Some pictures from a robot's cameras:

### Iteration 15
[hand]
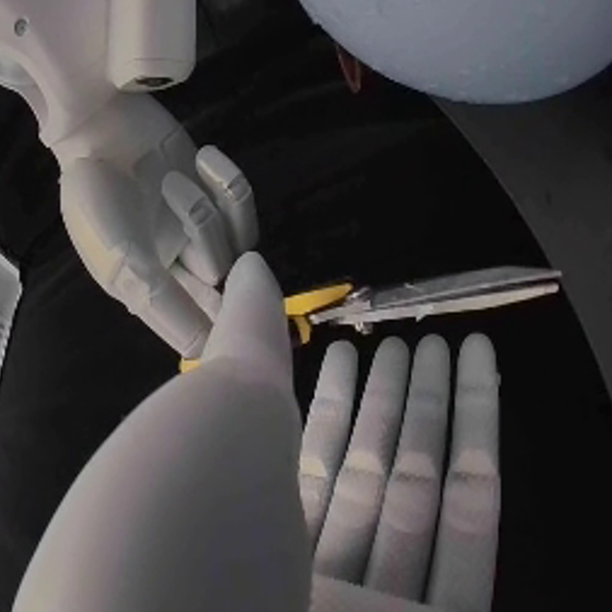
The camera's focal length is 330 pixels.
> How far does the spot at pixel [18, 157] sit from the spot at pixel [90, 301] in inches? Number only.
24.8
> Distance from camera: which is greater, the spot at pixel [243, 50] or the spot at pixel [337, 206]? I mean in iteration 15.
spot at pixel [243, 50]
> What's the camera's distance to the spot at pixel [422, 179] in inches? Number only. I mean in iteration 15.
30.1

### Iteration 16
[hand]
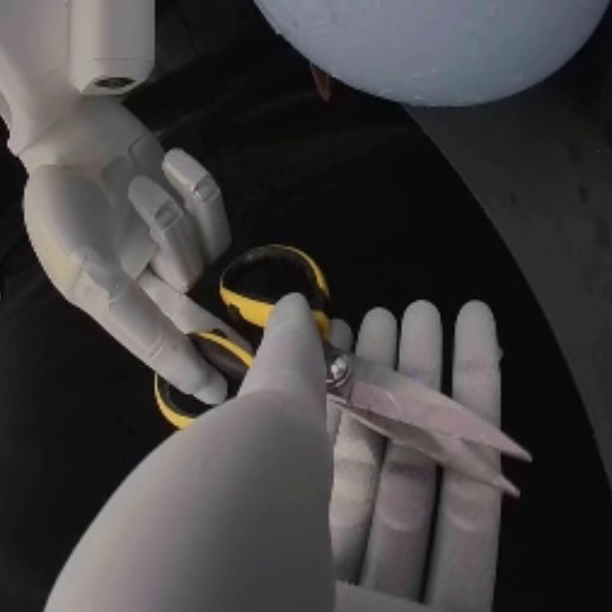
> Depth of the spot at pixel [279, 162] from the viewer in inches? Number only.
36.5

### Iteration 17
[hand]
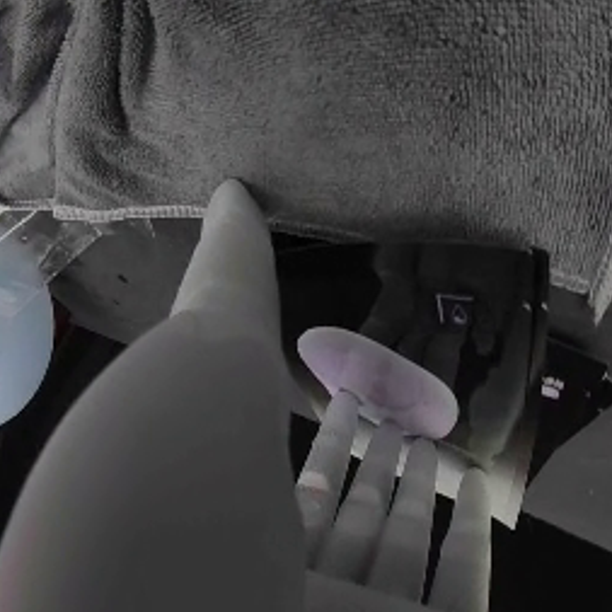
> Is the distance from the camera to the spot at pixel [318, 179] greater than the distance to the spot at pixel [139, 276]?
no
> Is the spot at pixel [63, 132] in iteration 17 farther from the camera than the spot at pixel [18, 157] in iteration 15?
no
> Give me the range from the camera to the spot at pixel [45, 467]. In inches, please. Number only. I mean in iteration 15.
27.8

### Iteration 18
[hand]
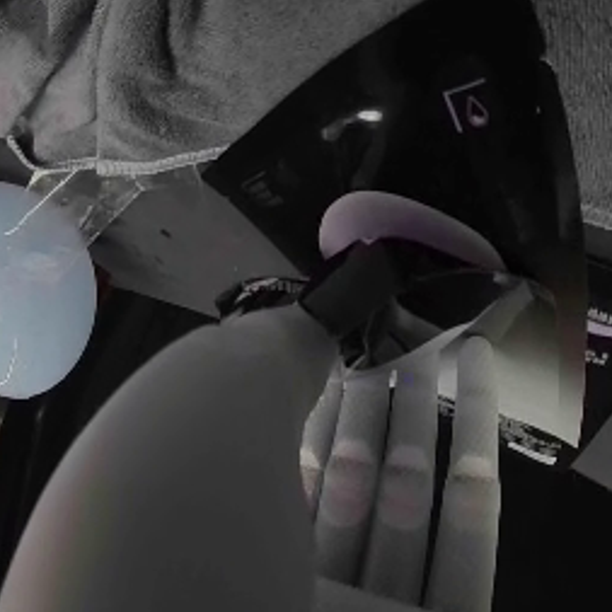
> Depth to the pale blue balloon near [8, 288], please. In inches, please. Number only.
8.0
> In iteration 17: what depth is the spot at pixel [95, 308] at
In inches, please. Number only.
14.0
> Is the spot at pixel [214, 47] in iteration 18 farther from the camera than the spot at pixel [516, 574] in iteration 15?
no
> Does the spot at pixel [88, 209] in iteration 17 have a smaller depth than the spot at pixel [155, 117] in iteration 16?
yes
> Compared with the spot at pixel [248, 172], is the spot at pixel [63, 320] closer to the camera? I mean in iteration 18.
no
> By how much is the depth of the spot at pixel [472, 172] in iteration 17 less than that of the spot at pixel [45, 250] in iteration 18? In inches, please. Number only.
5.2
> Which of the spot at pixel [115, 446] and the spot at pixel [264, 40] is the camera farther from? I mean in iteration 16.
spot at pixel [264, 40]
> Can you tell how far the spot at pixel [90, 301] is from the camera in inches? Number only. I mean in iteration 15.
38.9
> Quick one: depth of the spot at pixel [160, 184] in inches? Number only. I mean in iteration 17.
4.6
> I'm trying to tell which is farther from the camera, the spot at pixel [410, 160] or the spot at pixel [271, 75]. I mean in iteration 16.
spot at pixel [271, 75]
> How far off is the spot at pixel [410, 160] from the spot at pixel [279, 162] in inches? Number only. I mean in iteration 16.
13.8
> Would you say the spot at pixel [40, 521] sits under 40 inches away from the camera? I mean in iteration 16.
yes
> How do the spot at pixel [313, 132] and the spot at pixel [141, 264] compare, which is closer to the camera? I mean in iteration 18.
spot at pixel [313, 132]
